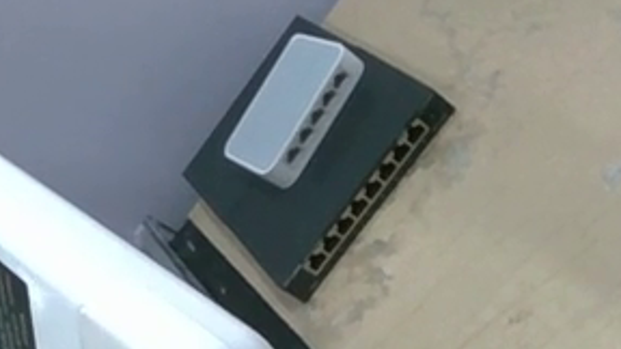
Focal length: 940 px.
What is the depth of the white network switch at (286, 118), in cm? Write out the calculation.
Actual size ≈ 10.6 cm
Edges: (254, 173), (334, 41)
Size in pixels = √((334 − 254)² + (173 − 41)²) = 154 px
Distance = focal length × actual size / size in pixels = 940 × 10.6 / 154 = 64.7 cm
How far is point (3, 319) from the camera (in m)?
0.18
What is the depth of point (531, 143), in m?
0.53
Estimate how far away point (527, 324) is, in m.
0.48
